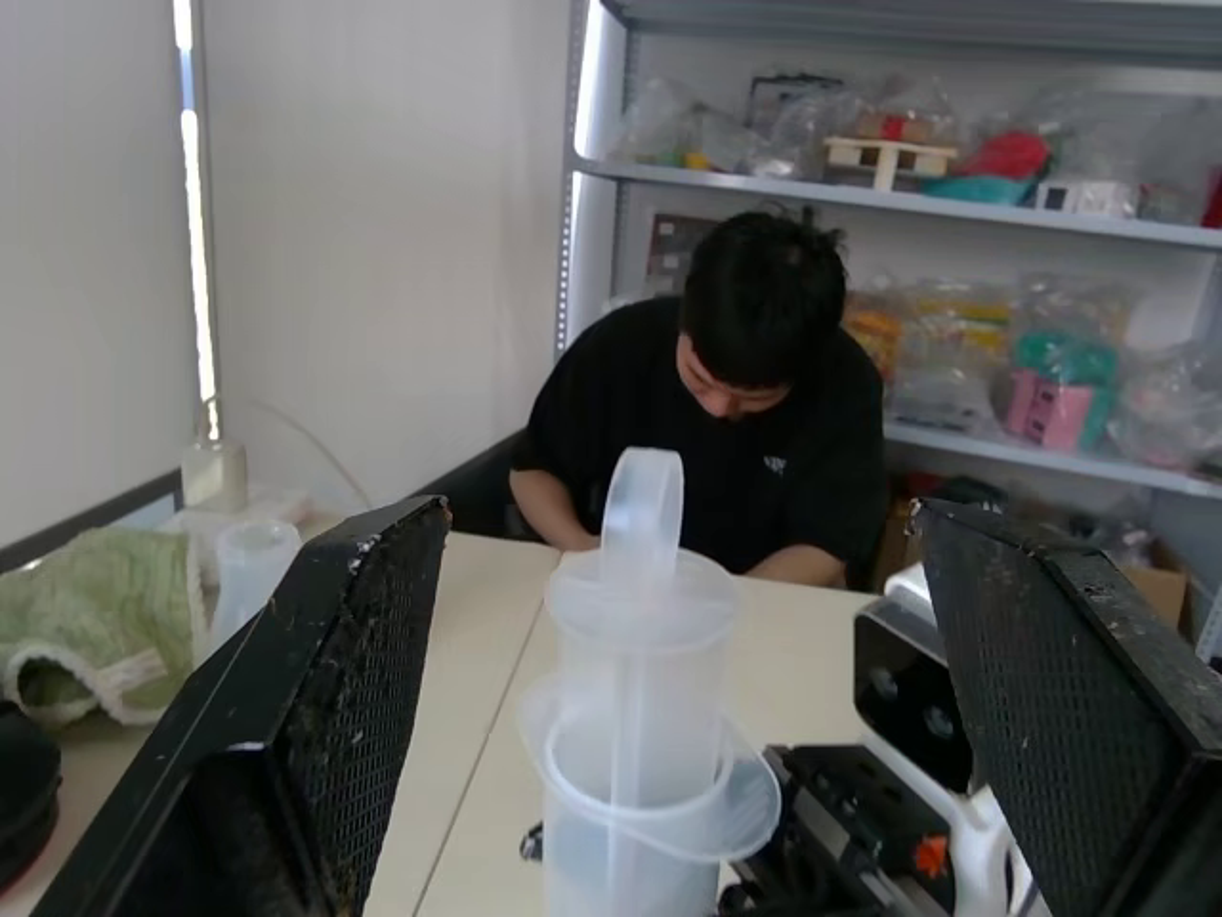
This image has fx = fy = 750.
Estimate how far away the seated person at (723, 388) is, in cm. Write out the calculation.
Physical span ≈ 44.2 cm
Edges: (556, 365), (883, 410)
Span in the image = sqrt((883 - 556)^2 + (410 - 365)^2) = 330 px
Distance from the camera = focal length * physical span / span in the image = 750 * 44.2 / 330 = 100.5 cm
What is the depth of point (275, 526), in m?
0.477
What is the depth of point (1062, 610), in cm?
7.1
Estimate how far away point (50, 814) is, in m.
0.378
